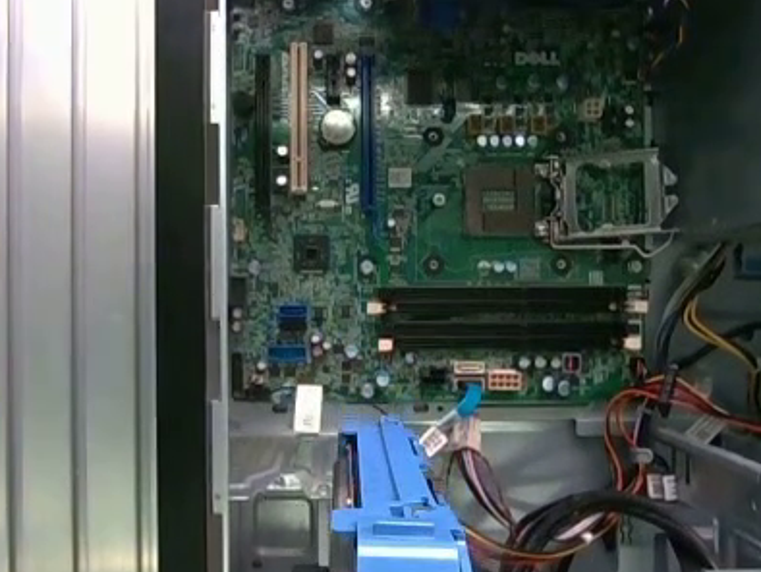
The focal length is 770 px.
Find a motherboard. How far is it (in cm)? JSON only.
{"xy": [450, 198], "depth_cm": 44.9}
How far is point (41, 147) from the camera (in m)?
0.469
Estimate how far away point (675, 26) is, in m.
0.422
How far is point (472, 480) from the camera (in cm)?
43.6
